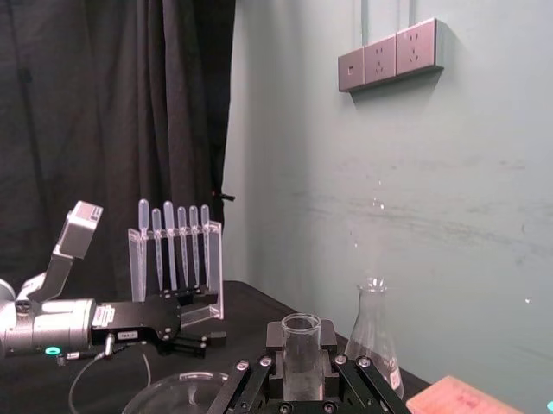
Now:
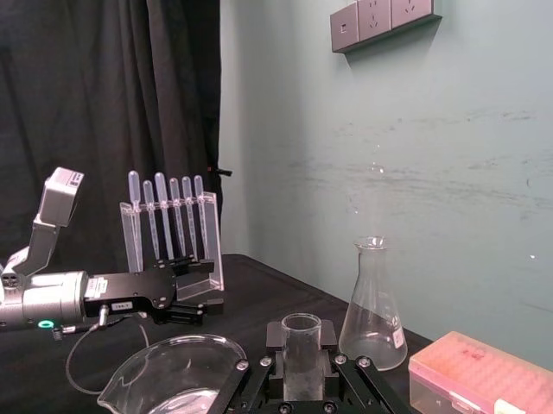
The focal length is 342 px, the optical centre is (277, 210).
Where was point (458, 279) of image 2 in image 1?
[454, 319]
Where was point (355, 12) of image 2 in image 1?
[362, 57]
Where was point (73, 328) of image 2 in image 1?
[77, 354]
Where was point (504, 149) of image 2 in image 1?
[500, 195]
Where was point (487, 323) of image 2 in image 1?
[482, 364]
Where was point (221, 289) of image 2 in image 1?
[221, 317]
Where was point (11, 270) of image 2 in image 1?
[25, 297]
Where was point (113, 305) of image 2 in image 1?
[119, 334]
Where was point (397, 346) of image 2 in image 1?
[393, 387]
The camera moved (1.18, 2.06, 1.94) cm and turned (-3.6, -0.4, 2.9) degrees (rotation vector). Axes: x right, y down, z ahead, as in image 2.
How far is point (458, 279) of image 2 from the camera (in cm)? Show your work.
In image 1: (454, 319)
Lens distortion: small
Without the rotation = (454, 319) rotated by (3.6, 0.4, -2.9) degrees = (459, 287)
Shift in y = 287 - 279 = 8 px, too small to triangulate
Depth: about 71.9 cm
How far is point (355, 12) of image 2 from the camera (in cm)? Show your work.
In image 1: (362, 57)
Lens distortion: small
Without the rotation = (362, 57) rotated by (3.6, 0.4, -2.9) degrees = (359, 26)
Shift in y = 26 - 12 = 14 px
Pixels from centre = 26 - 210 = -184 px
Depth = (focal length * move down - pixels from centre * move ahead) / shift = (342 * 2.06 - (-184) * 1.94) / 14 = (704.52 - (-356.96)) / 14 = 1061.48 / 14 = 75.8 cm
